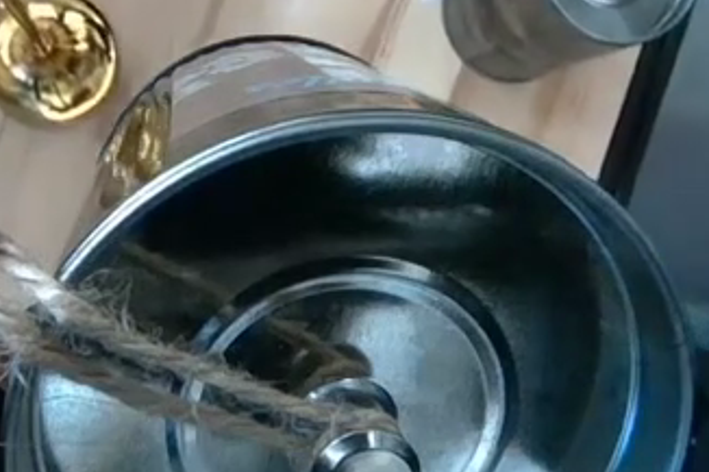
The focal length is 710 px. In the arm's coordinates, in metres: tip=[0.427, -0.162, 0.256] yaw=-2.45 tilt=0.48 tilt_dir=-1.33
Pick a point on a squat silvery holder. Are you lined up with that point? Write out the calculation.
Squat silvery holder: pixel (362, 377)
Going straight down, the gripper lands at: (322, 350)
Gap right in the image: about -0.006 m, ignoring height (the point only appears right of the landing spot because of the viewpoint)
Gap up in the image: about 0.000 m
Image right, in the arm's axes = (cos(yaw), sin(yaw)) = (cos(-2.45), sin(-2.45)) = (-0.770, -0.638)
Image up, in the arm's axes = (-sin(yaw), cos(yaw)) = (0.638, -0.770)
Move = gap right * image right + gap up * image up = -0.006 * (-0.770, -0.638) + 0.000 * (0.638, -0.770) = (0.005, 0.004) m
Target = tip + move = (0.427, -0.162) + (0.005, 0.004) = (0.432, -0.158) m
Distance to move = sqrt(0.005^2 + 0.004^2) = 0.006 m
Lined up (within 0.02 m)? 0.006 < 0.02, so yes
